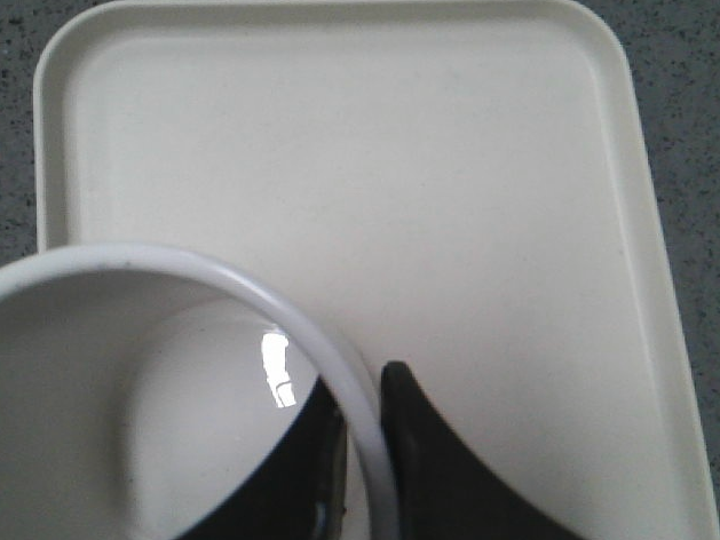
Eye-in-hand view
Looking at this photo, is pixel column 497, row 511 farther from the camera than pixel column 222, row 171? Write 1 for yes and 0 for no.
0

Please give distance of pixel column 262, row 160 from pixel column 332, row 462. Report lengths in centimetres.
14.5 centimetres

what is distance of pixel column 100, row 375 to the camera
Report lengths in centimetres.
15.3 centimetres

